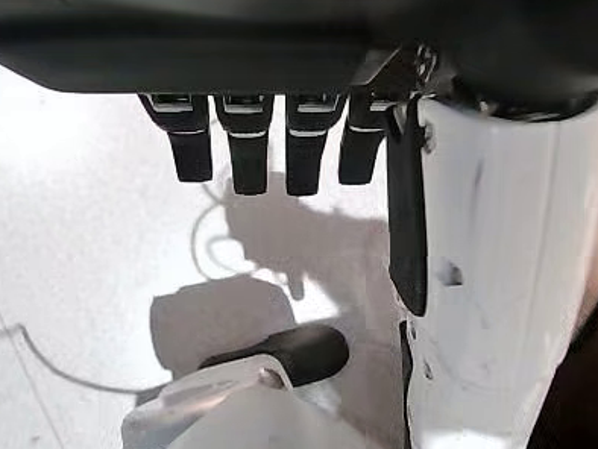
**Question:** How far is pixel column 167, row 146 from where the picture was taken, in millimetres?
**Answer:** about 616 millimetres

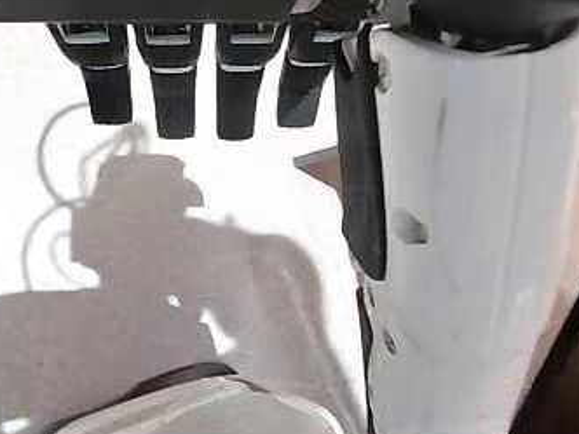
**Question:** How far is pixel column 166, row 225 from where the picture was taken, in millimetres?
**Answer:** about 537 millimetres

